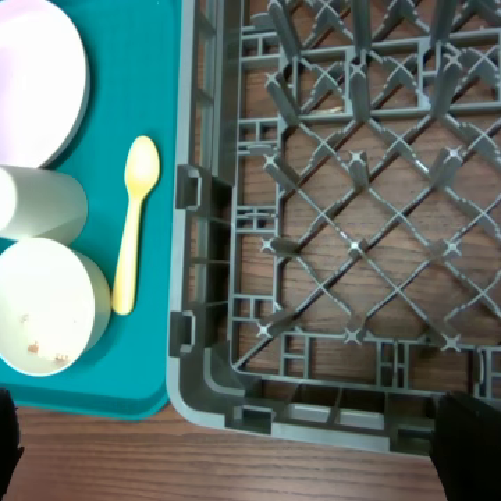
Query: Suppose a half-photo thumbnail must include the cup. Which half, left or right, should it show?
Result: Left.
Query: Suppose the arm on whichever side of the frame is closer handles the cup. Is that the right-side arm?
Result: No.
